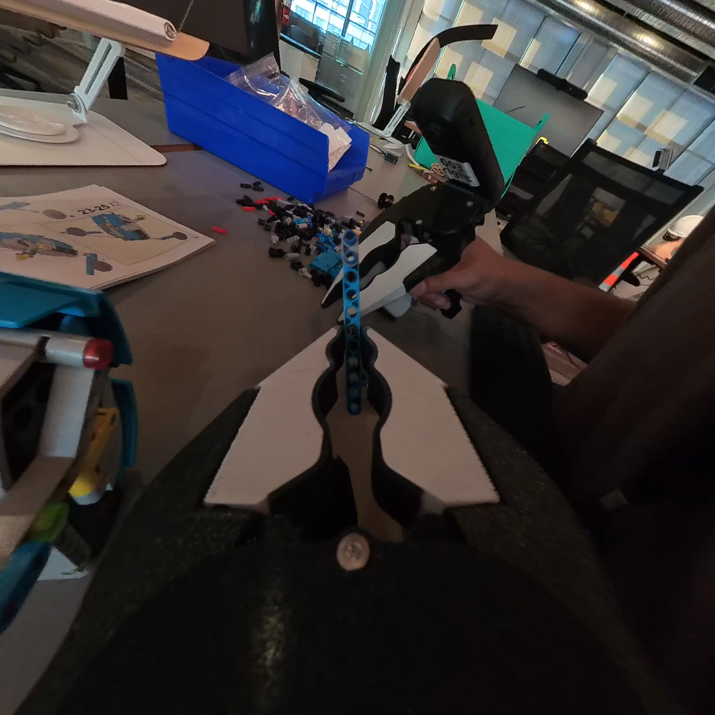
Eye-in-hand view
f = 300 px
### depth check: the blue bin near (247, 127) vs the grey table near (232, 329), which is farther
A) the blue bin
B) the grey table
A

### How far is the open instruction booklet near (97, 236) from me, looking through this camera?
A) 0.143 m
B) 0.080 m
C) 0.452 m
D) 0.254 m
D

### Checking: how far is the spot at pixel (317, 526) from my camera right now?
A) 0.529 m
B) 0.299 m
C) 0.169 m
C

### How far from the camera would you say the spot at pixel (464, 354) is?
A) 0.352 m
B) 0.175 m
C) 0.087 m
A

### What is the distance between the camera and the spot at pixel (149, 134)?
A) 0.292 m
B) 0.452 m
B

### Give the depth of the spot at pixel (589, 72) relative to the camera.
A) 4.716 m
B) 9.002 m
A

